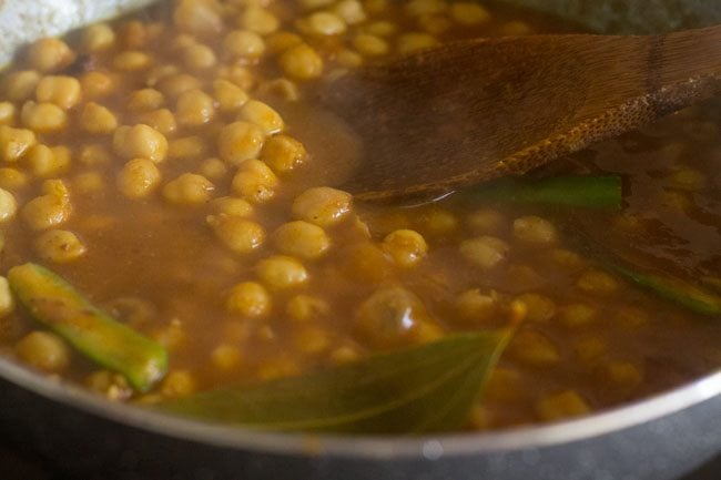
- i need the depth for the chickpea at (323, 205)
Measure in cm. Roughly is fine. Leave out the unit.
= 29
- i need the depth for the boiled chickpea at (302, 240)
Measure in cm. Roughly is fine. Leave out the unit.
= 29
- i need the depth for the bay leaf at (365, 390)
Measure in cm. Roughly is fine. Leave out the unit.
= 26
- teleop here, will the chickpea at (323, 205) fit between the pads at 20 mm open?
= Yes.
